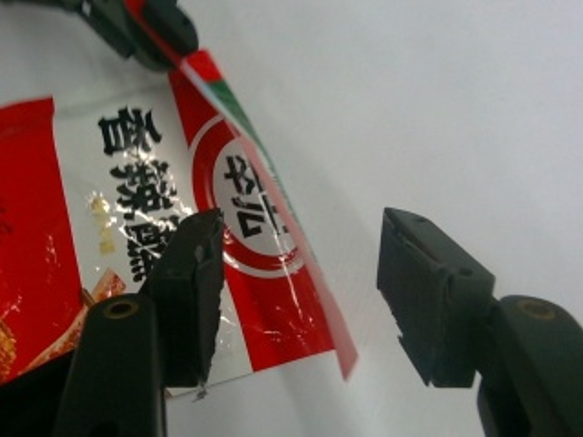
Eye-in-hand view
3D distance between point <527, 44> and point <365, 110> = 3.8 inches
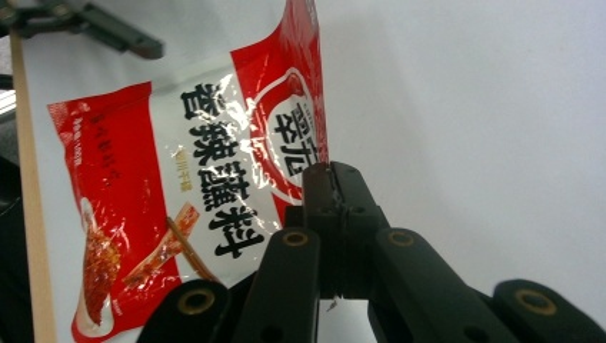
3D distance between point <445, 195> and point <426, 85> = 2.7 inches
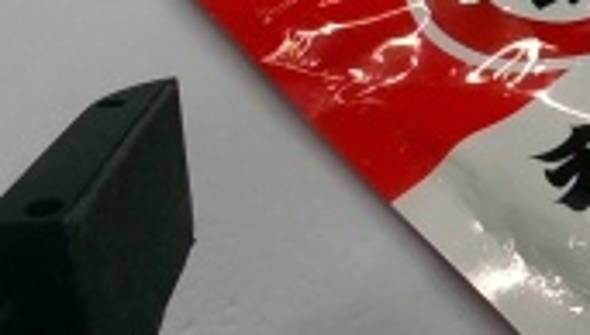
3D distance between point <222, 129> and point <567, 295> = 3.2 inches
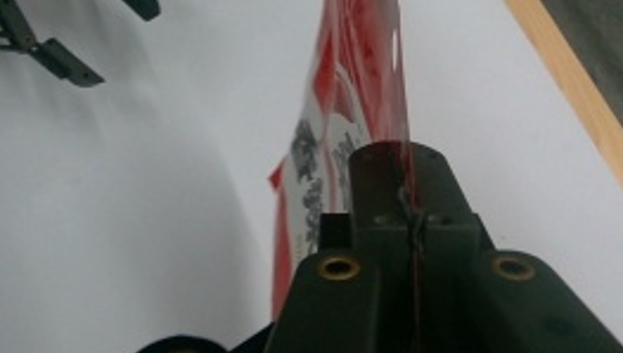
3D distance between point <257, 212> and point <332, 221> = 10.8 inches
